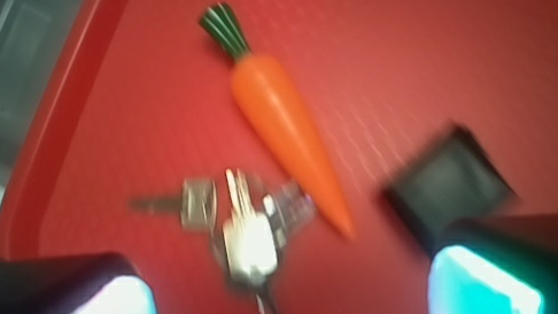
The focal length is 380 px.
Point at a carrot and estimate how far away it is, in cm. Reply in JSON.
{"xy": [286, 125], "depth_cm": 18.6}
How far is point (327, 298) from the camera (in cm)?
18.5
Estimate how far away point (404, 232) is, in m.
0.19
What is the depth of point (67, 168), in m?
0.20
